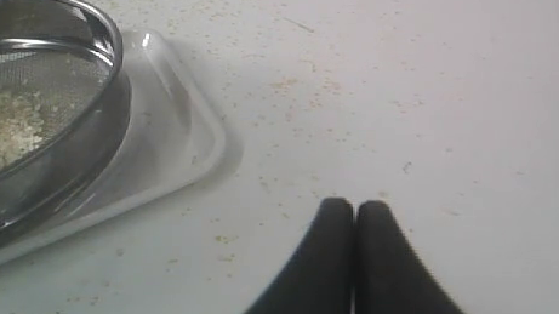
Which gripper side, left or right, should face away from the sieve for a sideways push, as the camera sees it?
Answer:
right
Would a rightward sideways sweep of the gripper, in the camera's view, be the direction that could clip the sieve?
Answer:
no
